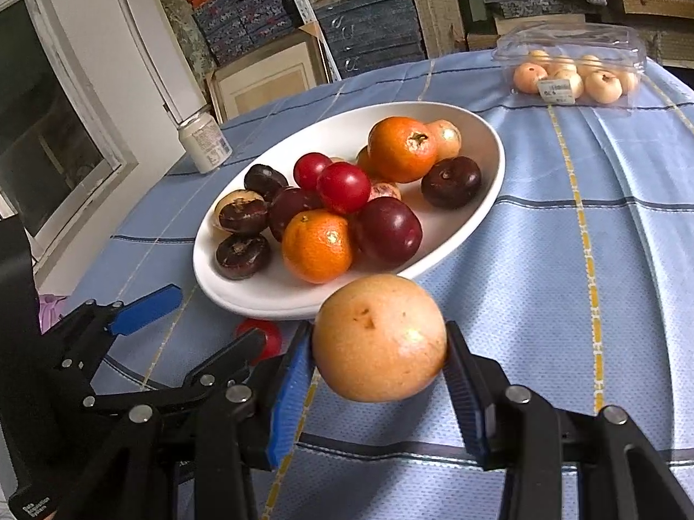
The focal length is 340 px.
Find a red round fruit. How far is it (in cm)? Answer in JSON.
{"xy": [343, 186], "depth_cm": 18.9}
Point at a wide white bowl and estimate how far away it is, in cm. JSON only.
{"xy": [273, 292], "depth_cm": 22.2}
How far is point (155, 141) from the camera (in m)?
1.233
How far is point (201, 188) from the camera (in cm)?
44.7
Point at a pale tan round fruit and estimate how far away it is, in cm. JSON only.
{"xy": [380, 330], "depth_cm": 9.6}
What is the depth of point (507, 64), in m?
0.336
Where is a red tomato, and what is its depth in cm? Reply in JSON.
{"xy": [273, 337], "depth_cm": 18.9}
